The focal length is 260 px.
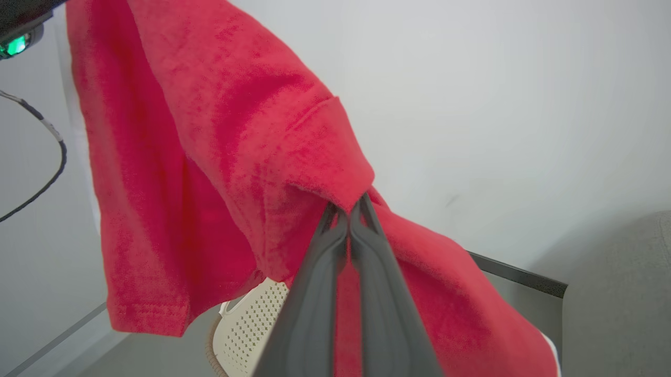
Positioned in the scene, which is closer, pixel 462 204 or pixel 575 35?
pixel 575 35

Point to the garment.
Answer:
(210, 131)

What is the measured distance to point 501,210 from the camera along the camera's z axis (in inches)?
19.82

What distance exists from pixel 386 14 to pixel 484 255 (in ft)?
1.762

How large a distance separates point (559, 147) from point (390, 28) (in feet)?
1.121

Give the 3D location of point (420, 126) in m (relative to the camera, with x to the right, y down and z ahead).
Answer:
(0.170, -0.120, 0.520)

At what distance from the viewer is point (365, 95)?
1.836 feet

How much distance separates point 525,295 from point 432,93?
1.574 ft

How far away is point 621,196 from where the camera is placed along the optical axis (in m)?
0.371

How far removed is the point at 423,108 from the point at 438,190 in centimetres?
18.3

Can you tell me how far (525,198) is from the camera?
1.518 feet

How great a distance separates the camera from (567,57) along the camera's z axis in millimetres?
336

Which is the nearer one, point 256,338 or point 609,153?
point 609,153

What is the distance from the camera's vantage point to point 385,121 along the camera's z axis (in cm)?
56.1

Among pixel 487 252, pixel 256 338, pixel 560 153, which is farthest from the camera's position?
pixel 487 252

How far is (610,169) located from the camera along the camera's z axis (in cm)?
36.5

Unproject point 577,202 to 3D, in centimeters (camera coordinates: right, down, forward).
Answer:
(39.8, 2.6, 41.4)

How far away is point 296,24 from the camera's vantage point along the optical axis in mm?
575
